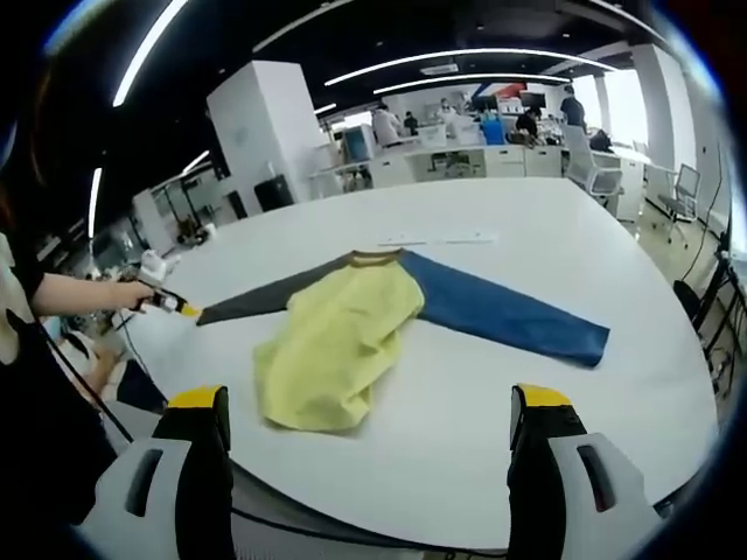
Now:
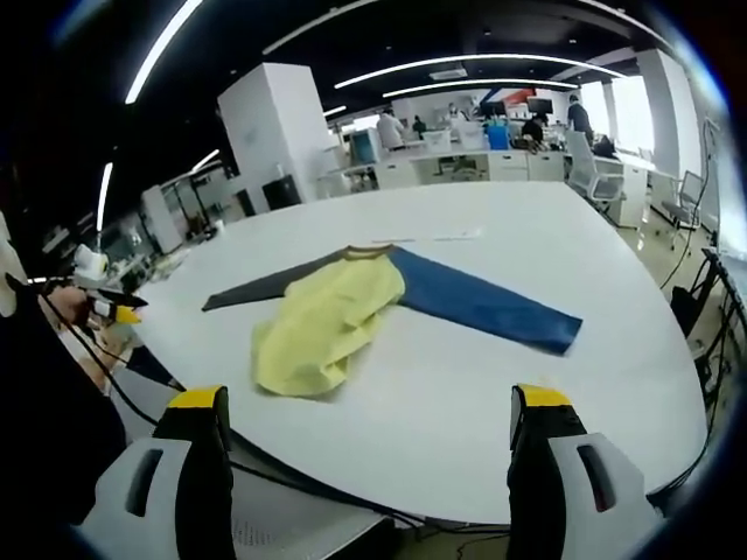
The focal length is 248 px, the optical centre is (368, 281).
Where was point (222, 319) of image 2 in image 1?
[218, 335]
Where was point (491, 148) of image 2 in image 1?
[488, 143]
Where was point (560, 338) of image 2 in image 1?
[591, 351]
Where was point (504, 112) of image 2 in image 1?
[496, 107]
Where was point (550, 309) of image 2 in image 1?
[578, 319]
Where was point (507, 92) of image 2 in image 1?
[498, 87]
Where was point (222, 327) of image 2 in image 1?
[219, 345]
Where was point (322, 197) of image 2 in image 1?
[316, 197]
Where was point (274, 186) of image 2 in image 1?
[266, 186]
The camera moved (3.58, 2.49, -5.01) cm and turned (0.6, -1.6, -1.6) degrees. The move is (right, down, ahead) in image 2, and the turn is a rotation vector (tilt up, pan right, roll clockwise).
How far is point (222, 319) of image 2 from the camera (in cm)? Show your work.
In image 1: (218, 335)
Lens distortion: too large to triangulate
Depth by eye ≈ 55.3 cm
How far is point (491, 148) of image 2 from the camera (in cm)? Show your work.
In image 1: (488, 143)
Lens distortion: too large to triangulate
Depth by eye ≈ 197.5 cm
